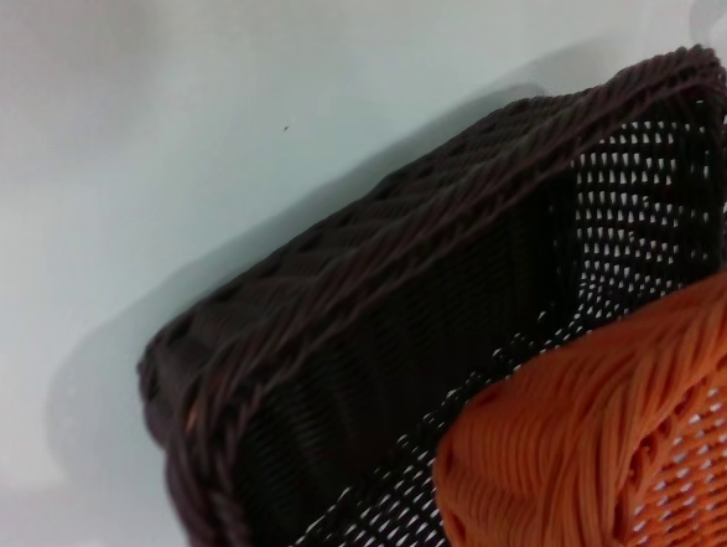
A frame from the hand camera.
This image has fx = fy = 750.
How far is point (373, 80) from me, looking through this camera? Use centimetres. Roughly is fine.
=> 31 cm from the camera.
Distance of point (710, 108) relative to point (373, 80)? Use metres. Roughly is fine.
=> Somewhere around 0.16 m.
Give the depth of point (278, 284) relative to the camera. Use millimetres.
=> Somewhere near 263 mm.
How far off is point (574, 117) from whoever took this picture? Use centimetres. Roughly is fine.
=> That's 27 cm.
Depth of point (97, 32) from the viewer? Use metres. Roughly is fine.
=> Close to 0.24 m.
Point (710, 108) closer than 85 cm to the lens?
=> Yes.
